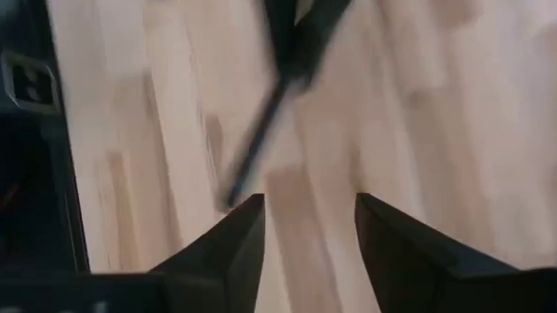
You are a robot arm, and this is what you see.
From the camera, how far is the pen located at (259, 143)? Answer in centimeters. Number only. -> 27.8
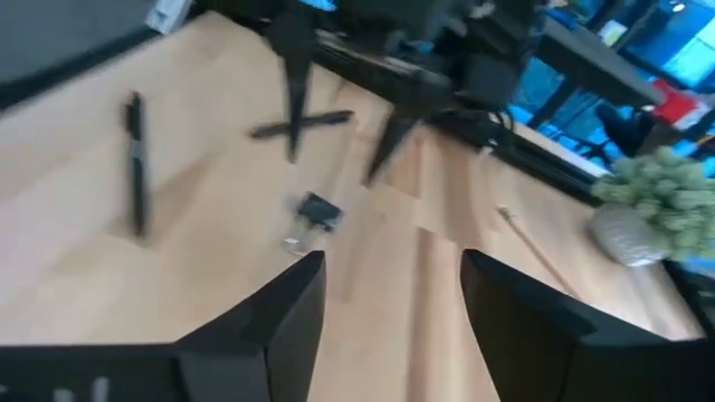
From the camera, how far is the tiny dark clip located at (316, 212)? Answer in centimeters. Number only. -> 29.4
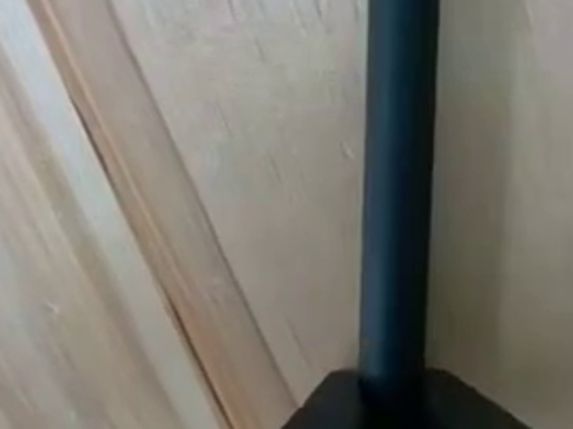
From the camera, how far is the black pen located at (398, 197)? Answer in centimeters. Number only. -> 9.2
